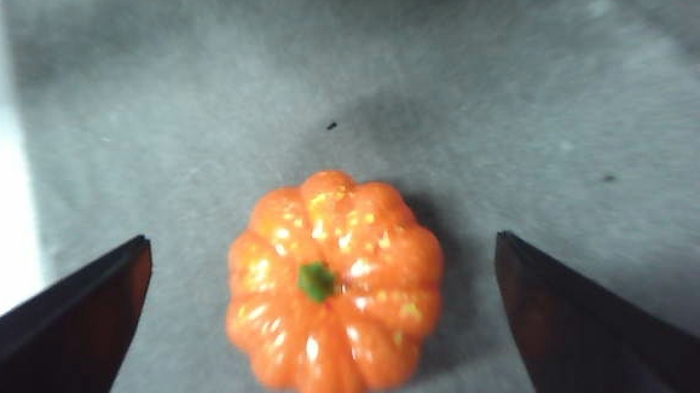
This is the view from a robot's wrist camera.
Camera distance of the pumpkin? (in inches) Approximately 7.4in.
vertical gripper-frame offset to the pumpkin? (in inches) Down 1.9in.
